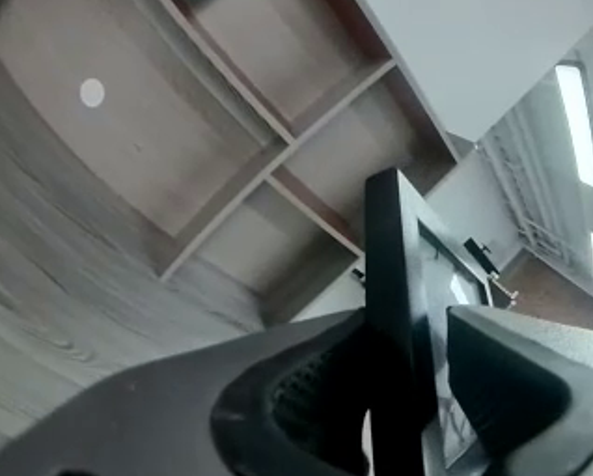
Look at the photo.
**Question:** What is the true 3D distance from point (560, 42) to point (562, 124)? Give it in mm.
**Answer:** approx. 2266 mm

**Question:** How much distance separates the camera from point (562, 124)? Give it in mm.
**Answer:** approx. 1766 mm

**Question:** Tell me how far it is between point (325, 178) and point (394, 294). Give it in mm.
**Answer:** approx. 549 mm

**Question:** What distance is point (325, 178) from the camera at? Give it in mm.
**Answer:** approx. 624 mm

**Question:** Compared with point (534, 189), is point (560, 42) closer to the camera?
**Answer:** yes

**Question:** From where this photo was taken, how far away is point (552, 187)? Give it in mm.
**Answer:** approx. 2641 mm

**Question:** Estimate how far from the lens point (394, 294) is. Give it in mm.
**Answer:** approx. 97 mm

**Question:** How far off is point (323, 131) from whoever took this picture? Give it in mm.
**Answer:** approx. 565 mm

